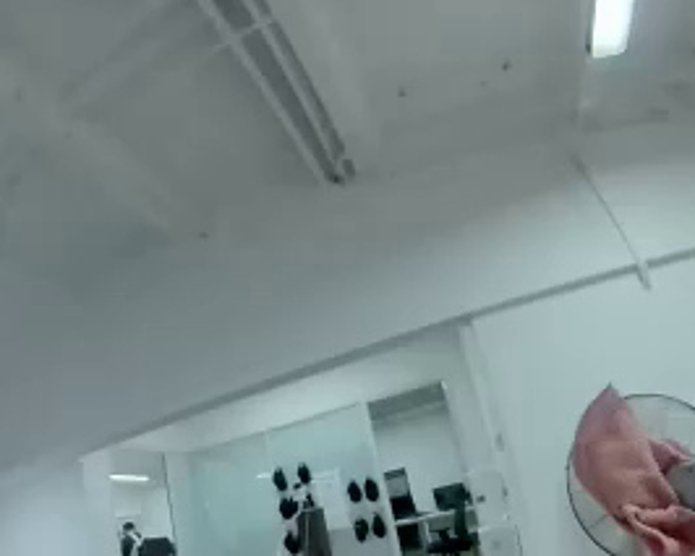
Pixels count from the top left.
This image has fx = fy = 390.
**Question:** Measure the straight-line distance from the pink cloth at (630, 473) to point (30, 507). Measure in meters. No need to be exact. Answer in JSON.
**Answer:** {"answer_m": 4.90}

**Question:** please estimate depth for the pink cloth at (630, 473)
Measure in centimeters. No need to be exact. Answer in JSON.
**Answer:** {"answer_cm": 13}

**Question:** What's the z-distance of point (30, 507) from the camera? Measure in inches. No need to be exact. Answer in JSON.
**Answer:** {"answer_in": 114}

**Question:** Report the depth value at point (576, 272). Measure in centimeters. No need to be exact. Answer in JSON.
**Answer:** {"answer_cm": 223}

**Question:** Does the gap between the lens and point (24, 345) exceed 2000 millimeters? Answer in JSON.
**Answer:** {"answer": true}

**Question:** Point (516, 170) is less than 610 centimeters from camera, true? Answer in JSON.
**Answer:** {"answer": true}

